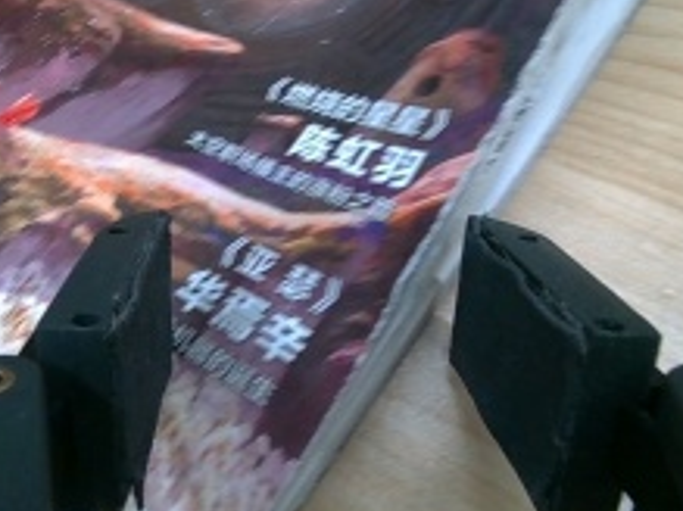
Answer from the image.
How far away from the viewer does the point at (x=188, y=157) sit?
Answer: 128 mm
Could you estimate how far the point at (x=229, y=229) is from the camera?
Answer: 119 mm
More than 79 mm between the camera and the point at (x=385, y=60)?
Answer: yep
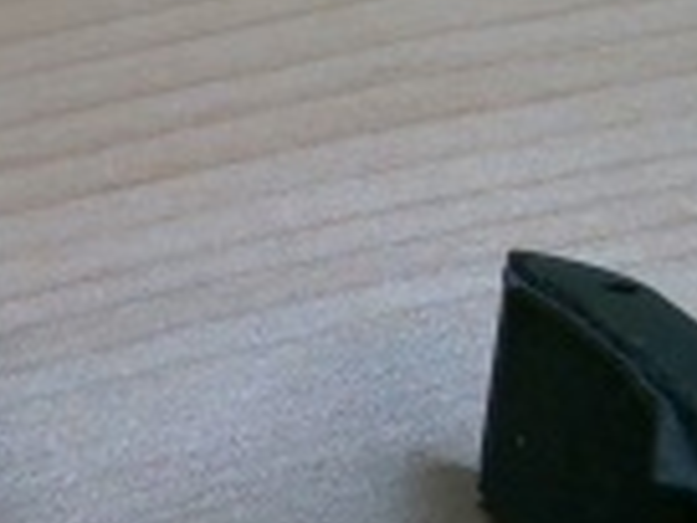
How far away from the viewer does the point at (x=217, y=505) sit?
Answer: 107 mm
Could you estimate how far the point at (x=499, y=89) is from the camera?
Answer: 146 mm
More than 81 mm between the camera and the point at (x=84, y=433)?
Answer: yep
